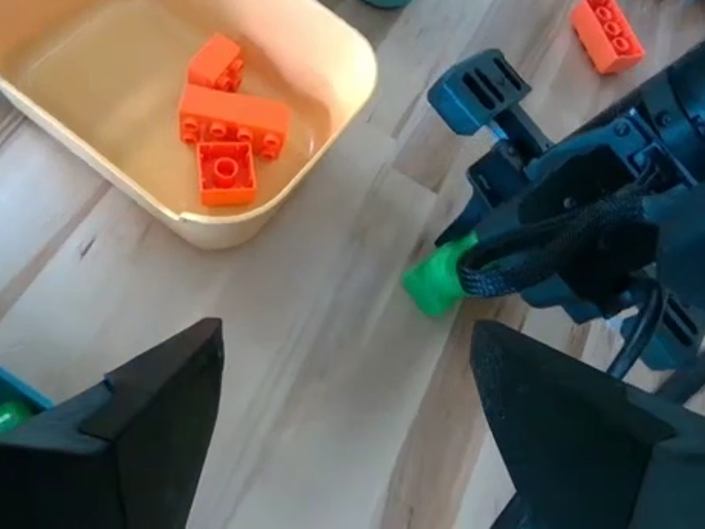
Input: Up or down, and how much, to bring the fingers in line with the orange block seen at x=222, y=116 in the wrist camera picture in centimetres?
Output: Up by 3.5 cm.
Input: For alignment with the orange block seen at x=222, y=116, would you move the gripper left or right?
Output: Left.
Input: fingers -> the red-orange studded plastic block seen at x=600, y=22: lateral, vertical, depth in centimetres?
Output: Right by 23.2 cm, up by 10.2 cm, forward by 36.3 cm.
